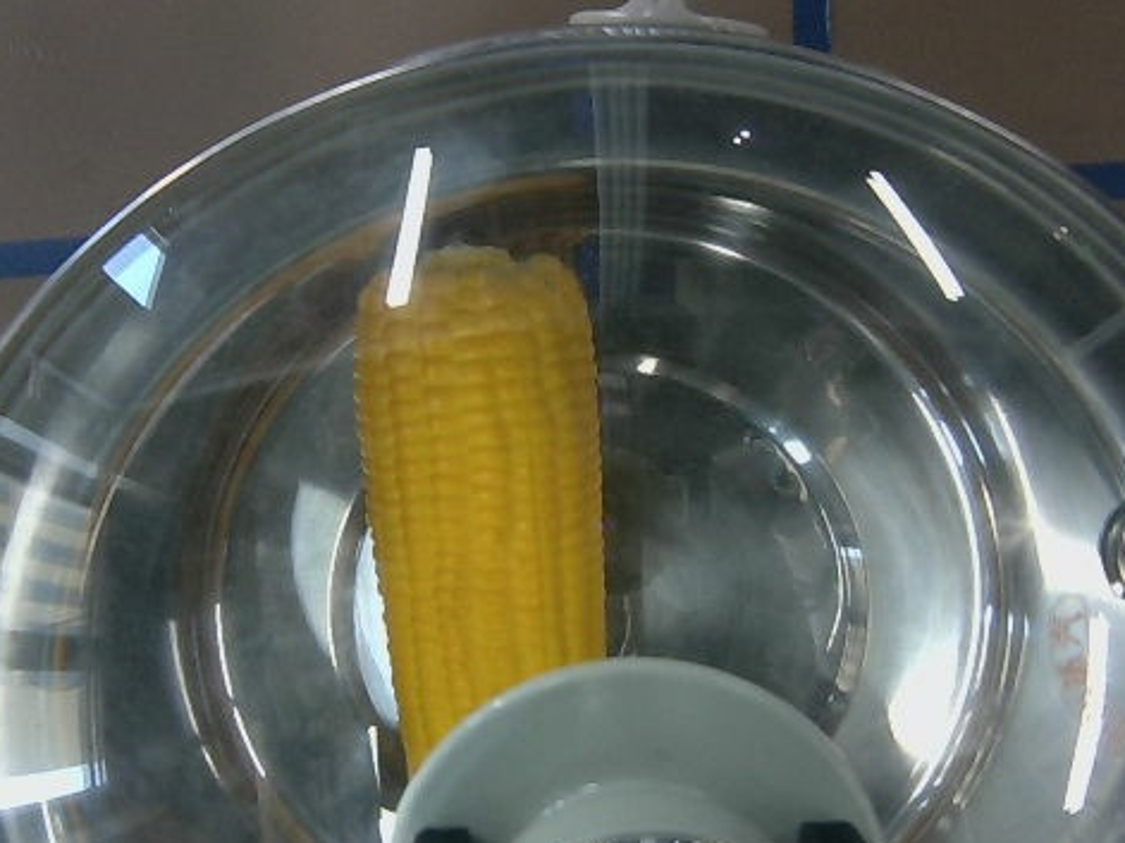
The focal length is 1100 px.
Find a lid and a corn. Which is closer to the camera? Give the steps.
Lid: pixel (951, 476), depth ≈ 23.9 cm
Corn: pixel (474, 373), depth ≈ 21.6 cm
Compare the depths: 21.6 < 23.9
Answer: corn
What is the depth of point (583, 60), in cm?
17.2
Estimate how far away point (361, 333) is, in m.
0.220
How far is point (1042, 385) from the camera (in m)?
0.190
